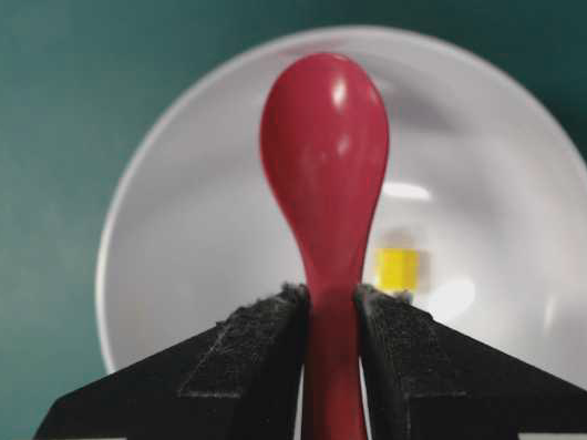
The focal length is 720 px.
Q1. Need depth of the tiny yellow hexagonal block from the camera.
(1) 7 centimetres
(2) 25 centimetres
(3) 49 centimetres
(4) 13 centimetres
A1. 2

